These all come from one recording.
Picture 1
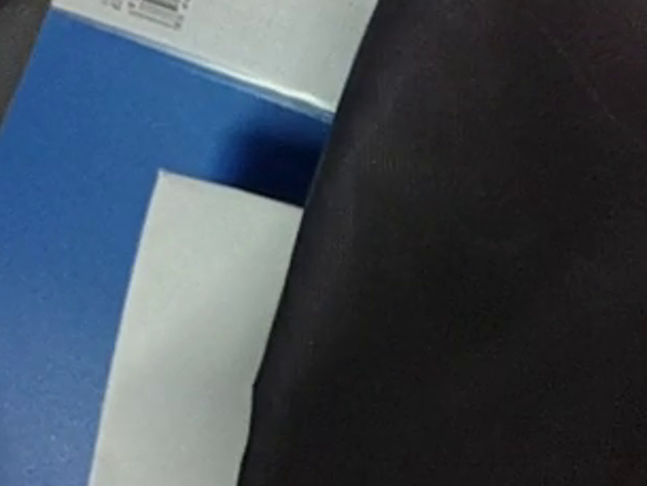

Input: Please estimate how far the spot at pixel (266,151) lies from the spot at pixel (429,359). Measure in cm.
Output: 6.7
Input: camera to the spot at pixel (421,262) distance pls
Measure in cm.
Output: 11.2
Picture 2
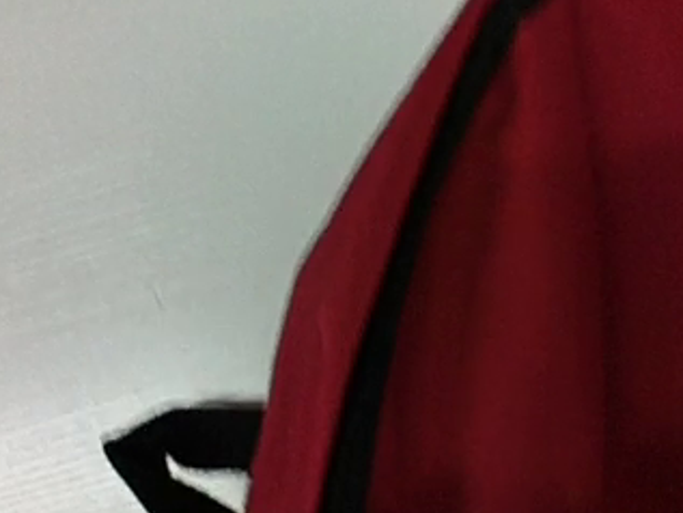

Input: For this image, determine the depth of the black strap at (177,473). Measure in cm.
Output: 25.2
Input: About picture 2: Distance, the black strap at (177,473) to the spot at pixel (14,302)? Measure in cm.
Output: 9.0
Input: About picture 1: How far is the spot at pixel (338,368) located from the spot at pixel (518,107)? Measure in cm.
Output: 5.2
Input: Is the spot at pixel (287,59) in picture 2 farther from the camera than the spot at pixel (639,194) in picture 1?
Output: yes
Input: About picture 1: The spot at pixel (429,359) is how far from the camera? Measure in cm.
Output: 10.9
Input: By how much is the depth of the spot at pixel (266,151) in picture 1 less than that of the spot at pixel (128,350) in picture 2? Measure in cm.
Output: 10.7
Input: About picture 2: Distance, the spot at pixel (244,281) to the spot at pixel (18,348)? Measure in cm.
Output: 9.2
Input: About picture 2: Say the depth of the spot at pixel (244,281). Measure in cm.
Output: 26.6
